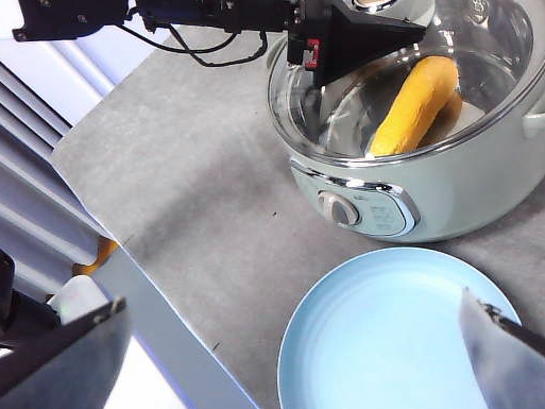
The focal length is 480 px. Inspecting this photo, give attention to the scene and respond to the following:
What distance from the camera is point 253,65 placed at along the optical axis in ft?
2.403

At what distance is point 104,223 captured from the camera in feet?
2.205

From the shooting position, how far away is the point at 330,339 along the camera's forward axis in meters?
0.424

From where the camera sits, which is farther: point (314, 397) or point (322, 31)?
point (314, 397)

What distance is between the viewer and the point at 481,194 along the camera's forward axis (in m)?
0.364

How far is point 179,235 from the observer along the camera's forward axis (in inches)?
23.50

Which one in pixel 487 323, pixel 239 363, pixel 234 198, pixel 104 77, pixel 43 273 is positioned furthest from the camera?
pixel 43 273

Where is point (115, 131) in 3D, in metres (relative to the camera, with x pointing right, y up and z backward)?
(-0.254, 0.118, -0.798)

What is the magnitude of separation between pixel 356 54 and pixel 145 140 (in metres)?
0.454

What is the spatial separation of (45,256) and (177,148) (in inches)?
46.18

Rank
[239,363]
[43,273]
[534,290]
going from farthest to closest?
1. [43,273]
2. [239,363]
3. [534,290]

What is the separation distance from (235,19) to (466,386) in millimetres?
322

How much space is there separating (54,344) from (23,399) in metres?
0.015

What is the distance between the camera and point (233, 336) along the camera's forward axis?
47.9cm

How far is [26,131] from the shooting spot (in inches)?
58.35

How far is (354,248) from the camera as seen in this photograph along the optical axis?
0.474 meters

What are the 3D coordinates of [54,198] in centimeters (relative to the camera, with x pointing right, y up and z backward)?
(-72.3, 2.0, -164.7)

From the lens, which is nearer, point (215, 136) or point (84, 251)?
point (215, 136)

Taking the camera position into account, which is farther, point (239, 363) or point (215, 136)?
point (215, 136)

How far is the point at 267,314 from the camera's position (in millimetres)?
476

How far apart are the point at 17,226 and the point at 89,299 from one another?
1.157 metres

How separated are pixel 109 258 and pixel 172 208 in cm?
124.3

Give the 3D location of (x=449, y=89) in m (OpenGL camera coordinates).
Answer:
(0.162, 0.105, -0.434)
